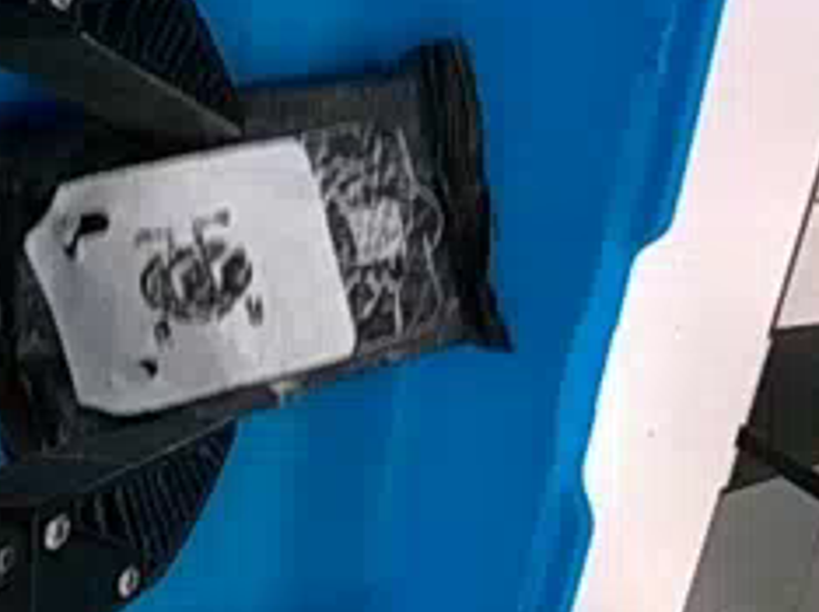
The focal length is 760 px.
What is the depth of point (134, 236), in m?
0.170
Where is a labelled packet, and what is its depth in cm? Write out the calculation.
Location: (183, 278)
Edge pixels: (172, 136), (220, 412)
Size in the image = √((220 − 172)² + (412 − 136)²) = 280 px
Physical size ≈ 6.8 cm
Depth = focal length × physical size ÷ size in the image = 760 × 6.8 ÷ 280 = 18.5 cm
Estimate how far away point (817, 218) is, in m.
1.728
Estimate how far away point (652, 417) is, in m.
0.351
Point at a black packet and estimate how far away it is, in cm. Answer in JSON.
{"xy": [390, 127], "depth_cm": 20.3}
